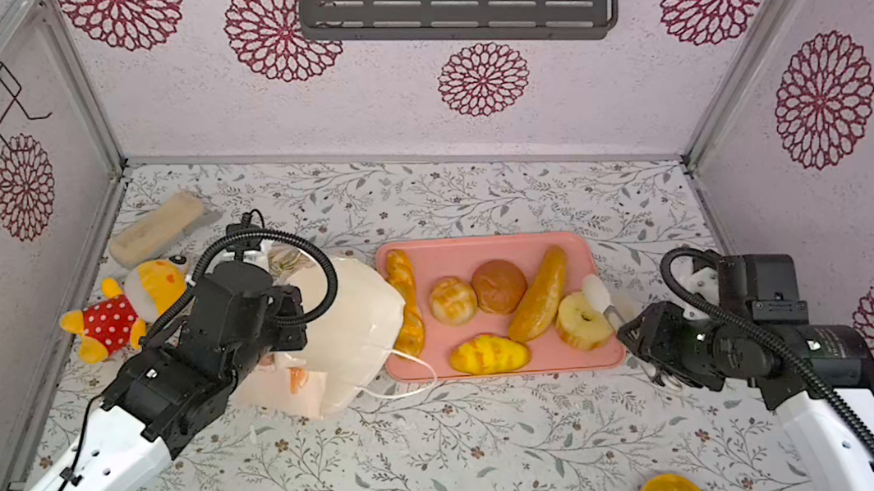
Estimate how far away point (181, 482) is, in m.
0.85
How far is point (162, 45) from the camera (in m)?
1.07
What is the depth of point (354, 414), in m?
0.91
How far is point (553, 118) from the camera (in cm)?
122.6
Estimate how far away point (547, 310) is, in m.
0.97
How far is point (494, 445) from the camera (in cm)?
88.0
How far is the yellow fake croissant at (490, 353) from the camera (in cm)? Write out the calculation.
Actual span ≈ 12.3 cm
Edge pixels: (450, 353), (531, 353)
Span in the image = 531 − 450 = 81 px
Focal length ≈ 610 px
Distance = focal length × actual span ÷ span in the image = 610 × 12.3 ÷ 81 = 92.6 cm
